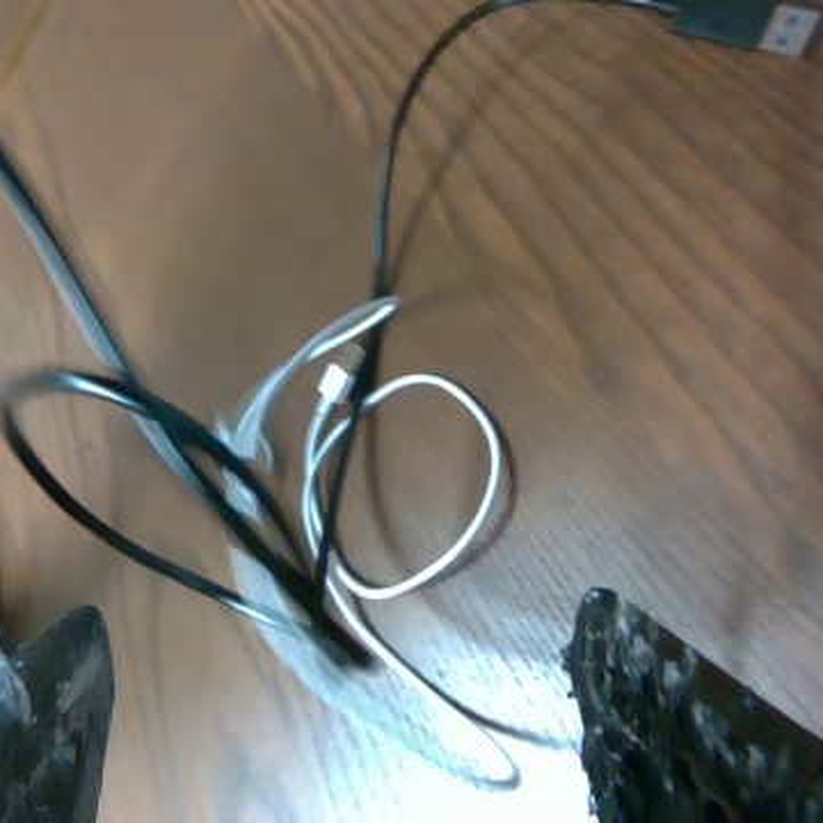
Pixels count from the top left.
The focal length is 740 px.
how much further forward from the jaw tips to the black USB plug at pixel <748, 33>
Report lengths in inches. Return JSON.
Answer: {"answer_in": 7.6}
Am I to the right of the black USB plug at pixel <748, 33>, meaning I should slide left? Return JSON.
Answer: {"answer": false}
